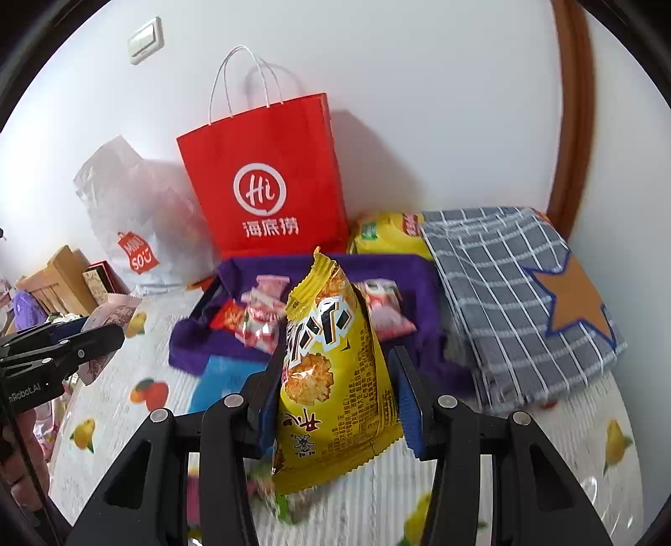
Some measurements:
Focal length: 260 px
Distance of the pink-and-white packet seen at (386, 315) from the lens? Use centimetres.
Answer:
28.4 cm
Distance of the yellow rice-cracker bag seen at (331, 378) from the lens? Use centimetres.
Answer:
8.1 cm
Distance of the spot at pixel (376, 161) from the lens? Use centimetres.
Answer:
41.4 cm
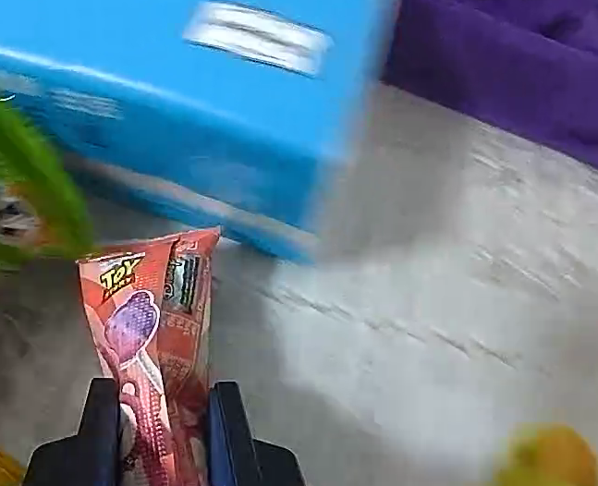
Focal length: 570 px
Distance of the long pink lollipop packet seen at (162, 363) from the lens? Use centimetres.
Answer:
10.8 cm
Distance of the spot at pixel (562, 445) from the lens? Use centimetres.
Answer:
14.3 cm
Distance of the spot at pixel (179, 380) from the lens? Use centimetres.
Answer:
10.7 cm
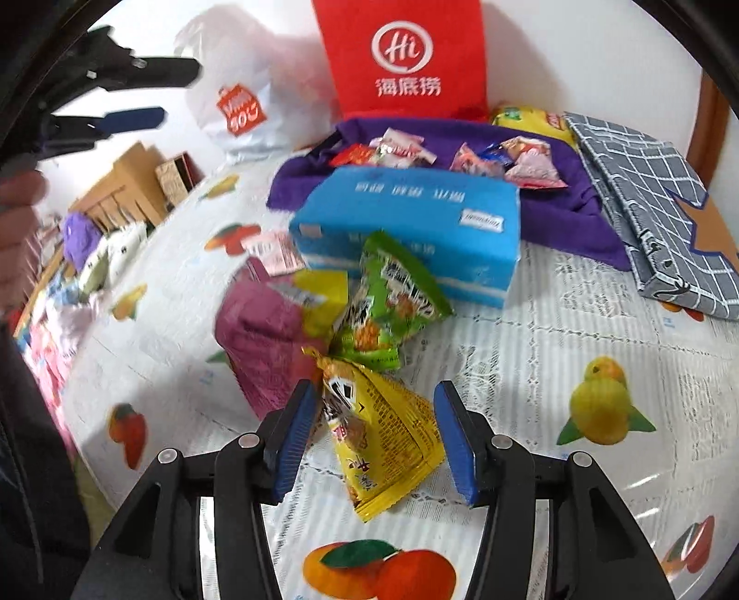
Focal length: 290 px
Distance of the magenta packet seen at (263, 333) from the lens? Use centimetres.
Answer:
13.7 cm
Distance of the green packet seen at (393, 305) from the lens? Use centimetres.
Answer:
14.5 cm
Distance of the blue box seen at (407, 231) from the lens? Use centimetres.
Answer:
16.3 cm
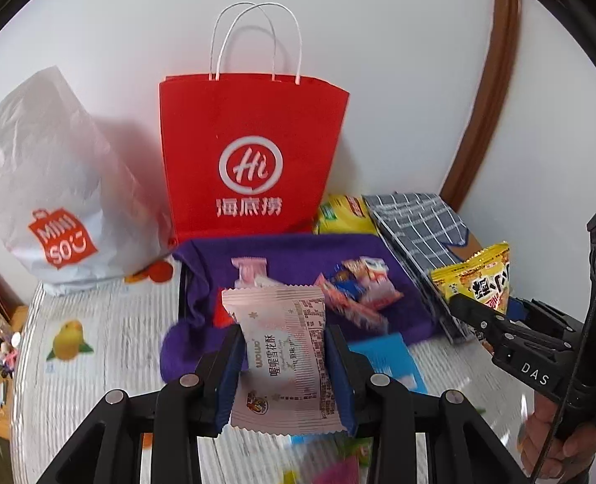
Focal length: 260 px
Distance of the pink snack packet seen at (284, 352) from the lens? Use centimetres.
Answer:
10.8 cm
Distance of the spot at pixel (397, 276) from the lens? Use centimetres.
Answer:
38.6 cm
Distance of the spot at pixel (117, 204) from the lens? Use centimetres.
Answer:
26.1 cm
